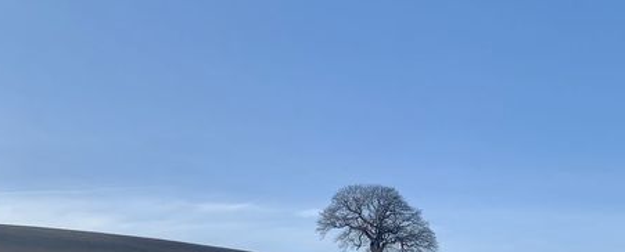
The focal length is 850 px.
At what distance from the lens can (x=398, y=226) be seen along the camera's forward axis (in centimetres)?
6655

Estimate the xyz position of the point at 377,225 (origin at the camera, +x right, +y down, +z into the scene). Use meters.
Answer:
(5.11, 7.79, 66.44)

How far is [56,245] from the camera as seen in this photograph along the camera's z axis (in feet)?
264

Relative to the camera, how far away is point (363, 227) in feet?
219

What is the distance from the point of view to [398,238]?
66528 mm

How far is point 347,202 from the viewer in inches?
2659

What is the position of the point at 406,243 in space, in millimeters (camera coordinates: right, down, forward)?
(7420, 9239, 66531)

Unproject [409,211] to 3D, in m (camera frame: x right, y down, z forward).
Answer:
(7.75, 6.82, 67.51)

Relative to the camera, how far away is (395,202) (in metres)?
67.1

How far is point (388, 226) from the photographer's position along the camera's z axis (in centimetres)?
6643

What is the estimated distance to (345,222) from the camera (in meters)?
67.1

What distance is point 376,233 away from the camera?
66675 mm
